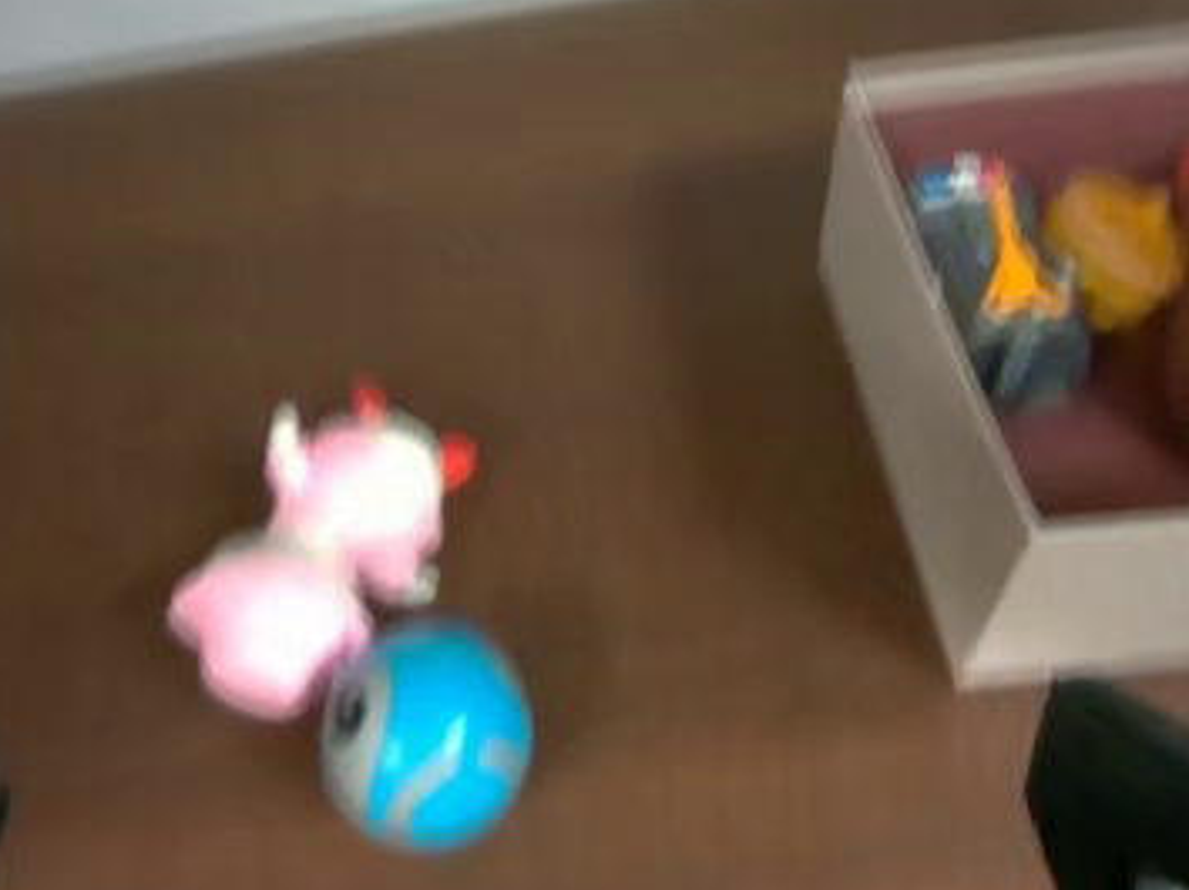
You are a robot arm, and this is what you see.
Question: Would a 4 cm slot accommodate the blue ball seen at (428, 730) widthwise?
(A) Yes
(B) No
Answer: (B) No

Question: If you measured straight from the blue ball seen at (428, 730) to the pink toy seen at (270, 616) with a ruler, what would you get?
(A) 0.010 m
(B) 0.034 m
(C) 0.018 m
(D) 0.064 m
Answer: (D) 0.064 m

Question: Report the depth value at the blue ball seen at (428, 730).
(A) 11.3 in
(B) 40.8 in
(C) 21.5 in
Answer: (A) 11.3 in

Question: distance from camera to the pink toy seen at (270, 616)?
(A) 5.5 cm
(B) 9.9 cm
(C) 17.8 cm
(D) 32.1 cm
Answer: (D) 32.1 cm

